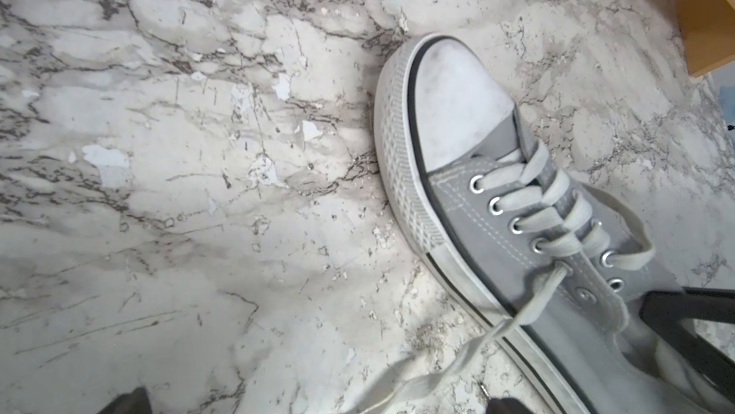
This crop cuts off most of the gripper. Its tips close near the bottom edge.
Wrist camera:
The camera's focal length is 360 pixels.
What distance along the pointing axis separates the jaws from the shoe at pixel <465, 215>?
8.7 cm
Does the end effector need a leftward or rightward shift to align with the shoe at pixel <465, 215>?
right
